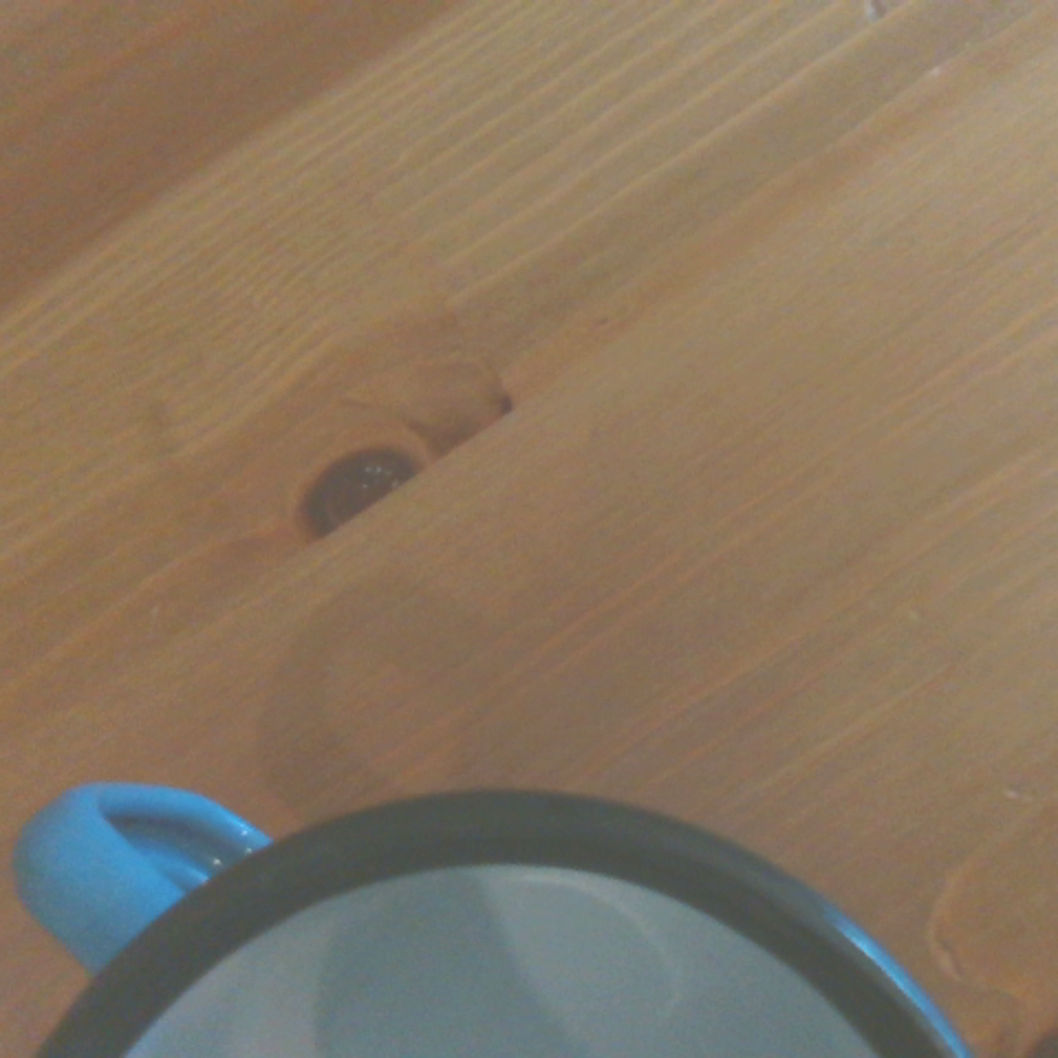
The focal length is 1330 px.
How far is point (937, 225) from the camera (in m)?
0.208
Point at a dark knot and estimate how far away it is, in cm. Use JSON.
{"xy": [360, 483], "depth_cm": 20.0}
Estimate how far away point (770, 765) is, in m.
0.196
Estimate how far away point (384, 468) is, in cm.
20.1
